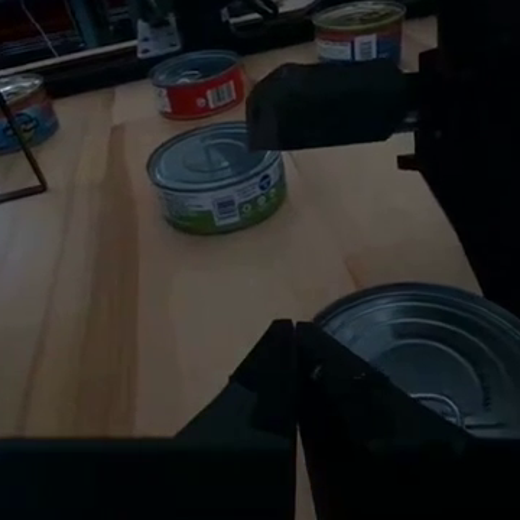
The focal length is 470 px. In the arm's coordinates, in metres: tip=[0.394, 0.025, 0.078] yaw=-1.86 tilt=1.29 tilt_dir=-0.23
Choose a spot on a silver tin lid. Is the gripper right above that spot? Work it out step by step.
Silver tin lid: pixel (457, 353)
Spot straight below the gripper: (331, 502)
Gap right in the image: about 0.047 m
Gap up in the image: about 0.029 m
Image right, in the arm's axes = (cos(yaw), sin(yaw)) = (cos(-1.86), sin(-1.86)) = (-0.285, -0.958)
Image up, in the arm's axes = (-sin(yaw), cos(yaw)) = (0.958, -0.285)
Move = gap right * image right + gap up * image up = 0.047 * (-0.285, -0.958) + 0.029 * (0.958, -0.285) = (0.014, -0.053) m
Target = tip + move = (0.394, 0.025) + (0.014, -0.053) = (0.408, -0.028) m
Length of the move = sqrt(0.014^2 + (-0.053)^2) = 0.055 m
Lined up (within 0.02 m)? 0.055 >= 0.02, so no
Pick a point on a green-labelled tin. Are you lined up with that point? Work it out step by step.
Green-labelled tin: pixel (220, 181)
Spot straight below the gripper: (331, 502)
Gap right in the image: about -0.039 m
Gap up in the image: about 0.160 m
Image right, in the arm's axes = (cos(yaw), sin(yaw)) = (cos(-1.86), sin(-1.86)) = (-0.285, -0.958)
Image up, in the arm's axes = (-sin(yaw), cos(yaw)) = (0.958, -0.285)
Move = gap right * image right + gap up * image up = -0.039 * (-0.285, -0.958) + 0.160 * (0.958, -0.285) = (0.164, -0.008) m
Target = tip + move = (0.394, 0.025) + (0.164, -0.008) = (0.558, 0.017) m
Length of the move = sqrt(0.164^2 + (-0.008)^2) = 0.164 m
Lined up (within 0.02 m)? 0.164 >= 0.02, so no
